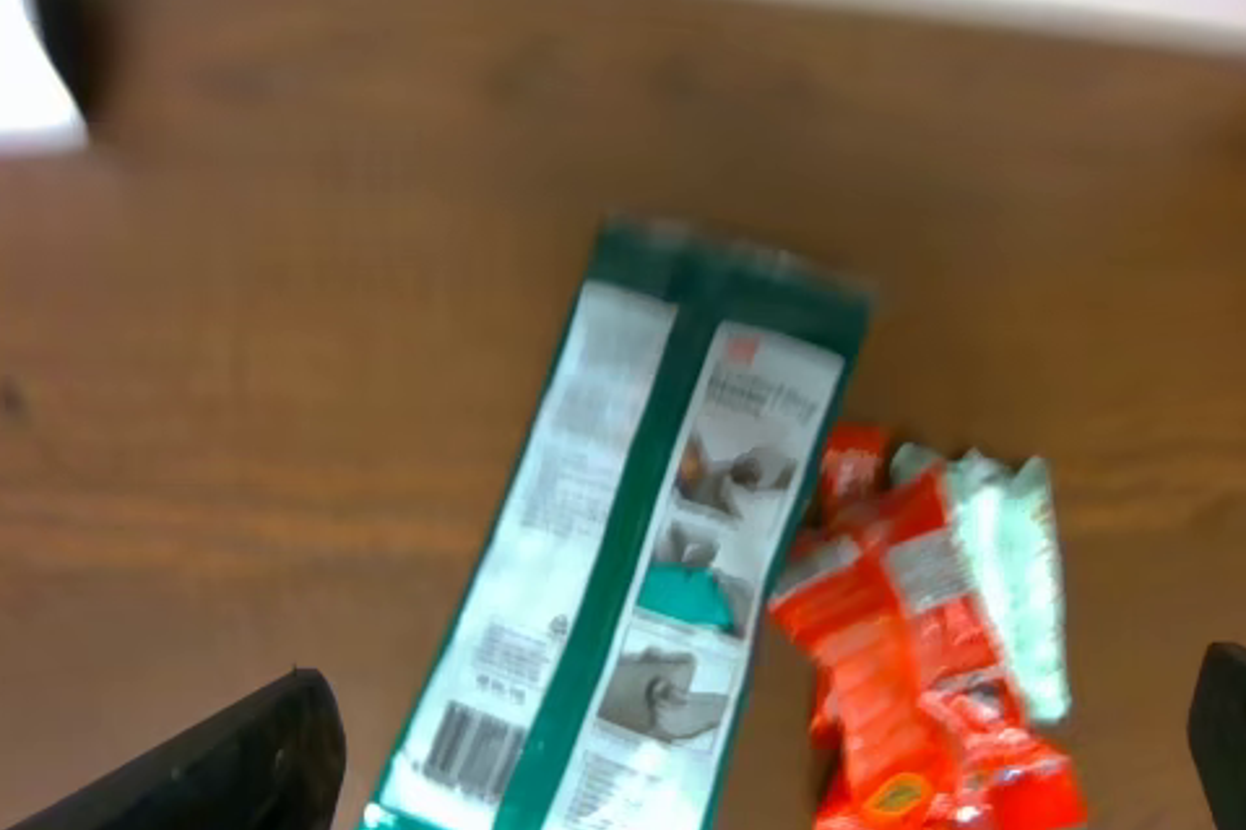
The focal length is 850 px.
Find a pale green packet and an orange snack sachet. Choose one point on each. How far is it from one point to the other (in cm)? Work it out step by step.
Pale green packet: at (550, 781), depth ~ 34.2 cm
Orange snack sachet: at (953, 787), depth ~ 35.9 cm
Gap in the image plane ~ 16.9 cm
Depth gap = 35.9 - 34.2 = 1.7 cm
Total distance = sqrt(gap in the image plane**2 + depth gap**2) = sqrt(16.9**2 + 1.7**2) = 17.0 cm
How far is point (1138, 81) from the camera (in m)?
0.570
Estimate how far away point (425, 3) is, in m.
0.465
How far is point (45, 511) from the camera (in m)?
0.353
